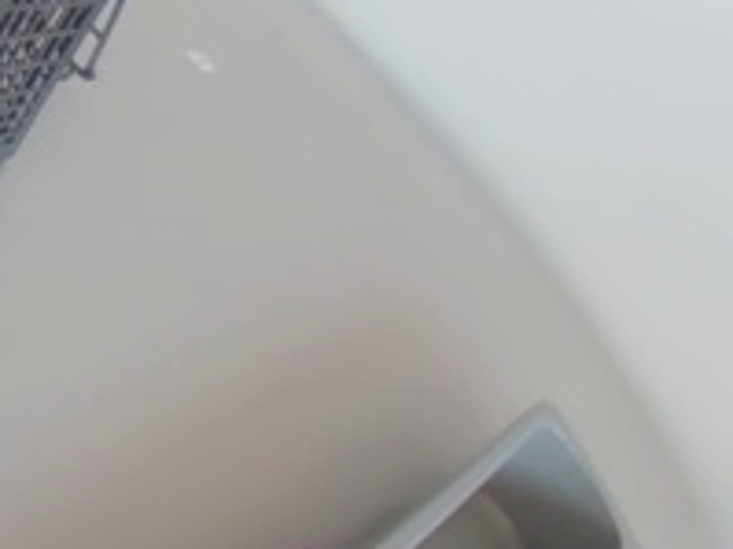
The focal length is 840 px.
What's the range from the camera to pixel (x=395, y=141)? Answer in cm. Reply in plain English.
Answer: Estimated at 67.4 cm.
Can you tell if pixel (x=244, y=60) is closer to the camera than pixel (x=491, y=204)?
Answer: Yep.
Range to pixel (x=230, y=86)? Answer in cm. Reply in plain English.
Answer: Maybe 54.1 cm.
